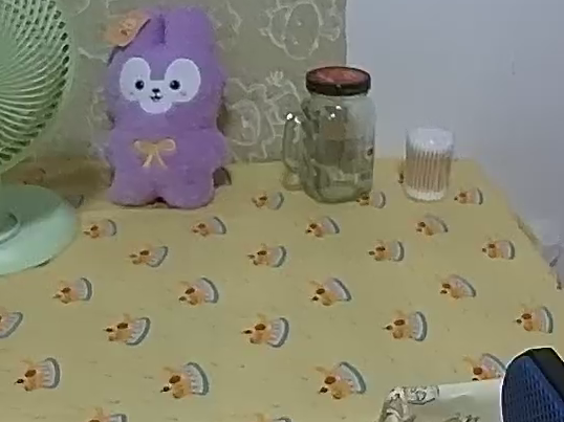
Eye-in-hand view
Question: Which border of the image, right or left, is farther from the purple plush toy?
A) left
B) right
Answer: B)

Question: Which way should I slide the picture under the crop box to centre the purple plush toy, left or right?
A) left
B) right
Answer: B)

